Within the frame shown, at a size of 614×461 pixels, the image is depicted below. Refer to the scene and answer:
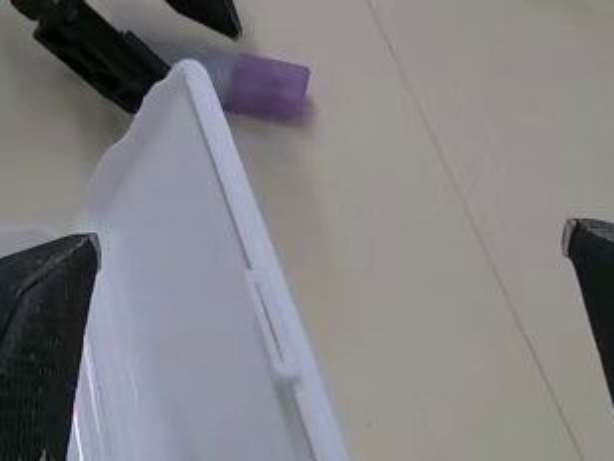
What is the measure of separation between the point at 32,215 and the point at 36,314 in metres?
0.234

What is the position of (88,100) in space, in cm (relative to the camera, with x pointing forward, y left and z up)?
(33.9, 9.7, 5.8)

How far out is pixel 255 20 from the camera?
40.0 centimetres

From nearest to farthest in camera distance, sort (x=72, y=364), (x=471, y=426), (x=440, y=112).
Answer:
(x=72, y=364) < (x=471, y=426) < (x=440, y=112)

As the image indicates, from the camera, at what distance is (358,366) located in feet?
0.967

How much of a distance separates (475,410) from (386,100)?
0.524ft

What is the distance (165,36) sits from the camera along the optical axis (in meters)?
0.376

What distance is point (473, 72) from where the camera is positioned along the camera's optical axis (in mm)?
415

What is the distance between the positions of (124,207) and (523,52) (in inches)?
10.83

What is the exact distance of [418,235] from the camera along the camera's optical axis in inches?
13.35

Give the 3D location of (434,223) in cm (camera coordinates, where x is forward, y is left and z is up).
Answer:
(34.5, -5.5, 0.3)

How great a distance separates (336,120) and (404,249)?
2.96 inches

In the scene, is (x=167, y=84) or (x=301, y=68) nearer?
(x=167, y=84)

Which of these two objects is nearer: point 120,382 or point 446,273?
point 120,382

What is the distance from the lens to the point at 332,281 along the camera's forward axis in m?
0.315

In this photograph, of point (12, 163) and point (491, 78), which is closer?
point (12, 163)

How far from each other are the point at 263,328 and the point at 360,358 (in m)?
0.142

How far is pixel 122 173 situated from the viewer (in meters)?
0.250

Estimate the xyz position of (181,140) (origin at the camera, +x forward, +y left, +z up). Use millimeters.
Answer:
(211, 34, 25)

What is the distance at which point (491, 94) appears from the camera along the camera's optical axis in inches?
16.05

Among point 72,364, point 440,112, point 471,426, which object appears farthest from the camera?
point 440,112

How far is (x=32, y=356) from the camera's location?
7.7cm

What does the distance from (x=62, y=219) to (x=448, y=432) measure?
16.4 cm
